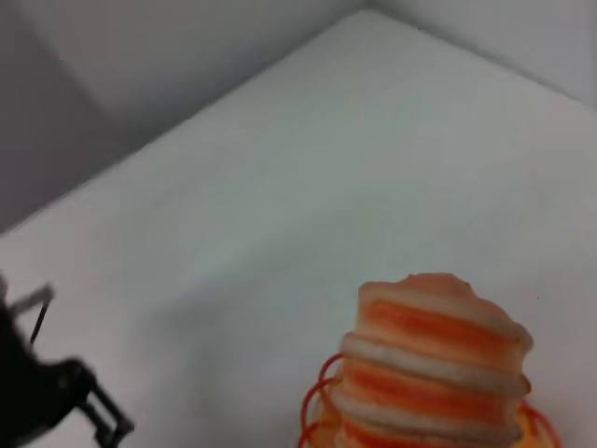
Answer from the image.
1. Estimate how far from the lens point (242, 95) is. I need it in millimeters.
roughly 774 millimetres
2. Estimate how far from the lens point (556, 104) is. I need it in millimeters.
roughly 533 millimetres
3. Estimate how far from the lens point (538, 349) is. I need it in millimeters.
roughly 386 millimetres
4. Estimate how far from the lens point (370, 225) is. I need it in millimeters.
roughly 520 millimetres
